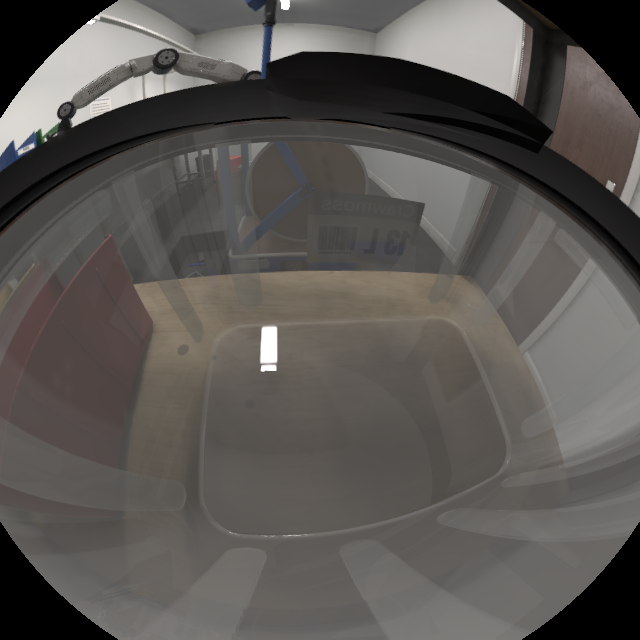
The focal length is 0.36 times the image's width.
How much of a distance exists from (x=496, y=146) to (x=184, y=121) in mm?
67

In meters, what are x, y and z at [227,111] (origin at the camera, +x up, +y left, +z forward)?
(0.046, 0.020, 0.032)

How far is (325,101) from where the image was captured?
2.3cm

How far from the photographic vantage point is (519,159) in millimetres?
19

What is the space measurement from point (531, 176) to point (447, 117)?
0.141 feet

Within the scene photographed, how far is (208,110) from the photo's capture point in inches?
0.94

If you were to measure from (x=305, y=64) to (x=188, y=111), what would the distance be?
0.02 m

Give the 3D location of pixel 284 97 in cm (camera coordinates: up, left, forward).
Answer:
(1.8, 0.3, 1.2)

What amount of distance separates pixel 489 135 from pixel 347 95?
15mm

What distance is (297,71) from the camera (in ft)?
0.04

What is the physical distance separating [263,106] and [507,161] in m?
0.06

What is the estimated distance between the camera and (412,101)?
0.01 m

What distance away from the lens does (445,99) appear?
1.2 centimetres

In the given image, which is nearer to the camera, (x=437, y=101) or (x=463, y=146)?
(x=437, y=101)

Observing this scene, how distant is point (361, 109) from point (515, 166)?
0.06m

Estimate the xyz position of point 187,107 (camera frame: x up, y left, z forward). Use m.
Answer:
(0.026, 0.016, 0.016)

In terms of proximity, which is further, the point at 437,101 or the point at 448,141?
the point at 448,141

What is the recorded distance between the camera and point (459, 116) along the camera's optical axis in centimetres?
1.2

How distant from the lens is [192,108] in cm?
1.7

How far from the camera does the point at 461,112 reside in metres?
0.01
